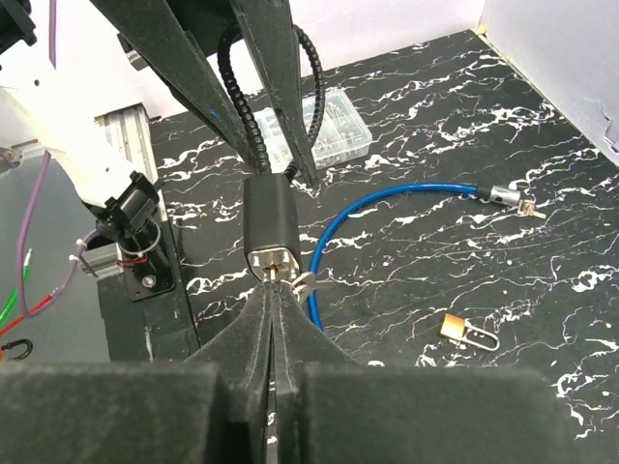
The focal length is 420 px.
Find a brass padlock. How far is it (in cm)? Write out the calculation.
Position in the image: (456, 329)
Edges: (442, 324), (499, 343)
Apparent size = sqrt((499 - 442)**2 + (343 - 324)**2) = 60 px
Actual size ~ 7.5 cm
Depth = focal length * actual size / apparent size = 420 * 7.5 / 60 = 52.5 cm
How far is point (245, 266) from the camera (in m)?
0.62
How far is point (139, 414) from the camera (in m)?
0.03
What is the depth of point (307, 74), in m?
0.84
